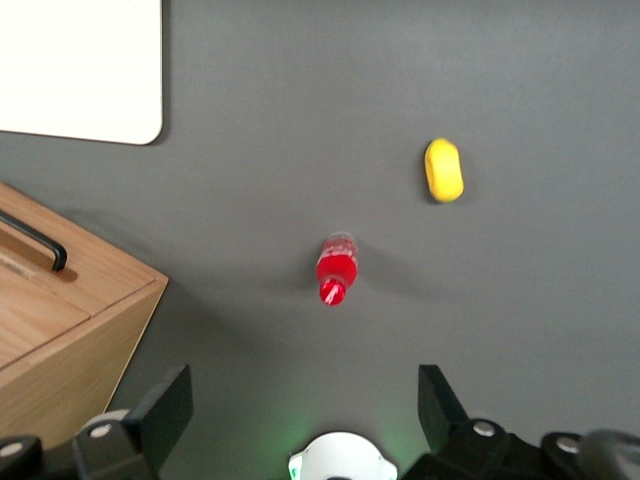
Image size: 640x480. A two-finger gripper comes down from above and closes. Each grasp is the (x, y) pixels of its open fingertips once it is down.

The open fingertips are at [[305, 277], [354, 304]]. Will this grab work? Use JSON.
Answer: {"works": true}

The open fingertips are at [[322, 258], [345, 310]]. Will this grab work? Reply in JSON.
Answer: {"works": true}

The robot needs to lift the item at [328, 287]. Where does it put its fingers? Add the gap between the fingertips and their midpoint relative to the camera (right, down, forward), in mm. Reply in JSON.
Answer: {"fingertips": [[312, 280], [354, 287]], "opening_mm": 48, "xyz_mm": [10, 50, 436]}

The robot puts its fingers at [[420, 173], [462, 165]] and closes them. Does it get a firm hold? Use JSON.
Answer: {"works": true}

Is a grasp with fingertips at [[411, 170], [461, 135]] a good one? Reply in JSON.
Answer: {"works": true}

